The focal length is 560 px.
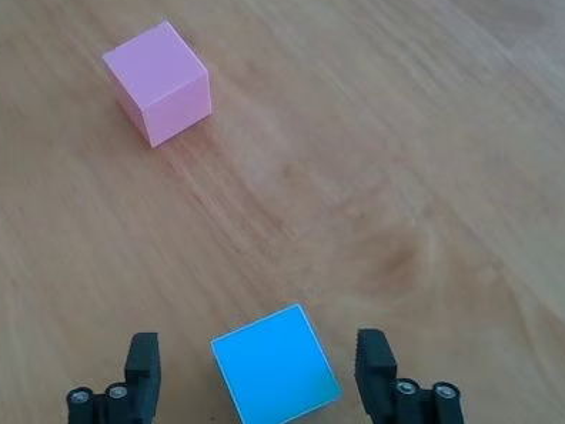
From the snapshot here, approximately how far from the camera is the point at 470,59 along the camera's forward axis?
0.835ft

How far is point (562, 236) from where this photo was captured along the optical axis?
22.4 centimetres

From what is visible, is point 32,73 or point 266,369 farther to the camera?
point 32,73

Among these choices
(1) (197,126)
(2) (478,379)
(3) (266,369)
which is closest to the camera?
(3) (266,369)

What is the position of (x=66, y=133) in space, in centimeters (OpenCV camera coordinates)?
(-9.2, -3.3, 22.9)

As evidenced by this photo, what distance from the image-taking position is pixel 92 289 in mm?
204

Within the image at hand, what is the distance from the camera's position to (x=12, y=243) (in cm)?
20.8

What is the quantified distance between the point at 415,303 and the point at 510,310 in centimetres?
3.4

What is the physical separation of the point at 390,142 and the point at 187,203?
0.285 ft

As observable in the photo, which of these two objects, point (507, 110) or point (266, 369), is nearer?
point (266, 369)

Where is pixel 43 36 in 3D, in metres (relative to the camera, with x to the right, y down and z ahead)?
(-0.111, -0.082, 0.248)

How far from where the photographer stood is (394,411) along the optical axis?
142 mm

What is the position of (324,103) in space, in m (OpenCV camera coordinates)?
(0.018, -0.046, 0.242)

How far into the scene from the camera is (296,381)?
166 mm

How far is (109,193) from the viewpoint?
8.63 inches

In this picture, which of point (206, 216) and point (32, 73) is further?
point (32, 73)

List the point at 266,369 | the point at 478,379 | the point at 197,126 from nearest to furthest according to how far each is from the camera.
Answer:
the point at 266,369 → the point at 478,379 → the point at 197,126

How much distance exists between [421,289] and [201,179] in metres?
0.094

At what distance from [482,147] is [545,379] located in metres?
0.091

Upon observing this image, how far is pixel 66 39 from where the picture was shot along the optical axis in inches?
9.75

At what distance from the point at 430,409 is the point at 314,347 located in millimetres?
38

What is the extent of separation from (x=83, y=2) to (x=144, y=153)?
90 mm

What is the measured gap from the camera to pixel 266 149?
231mm
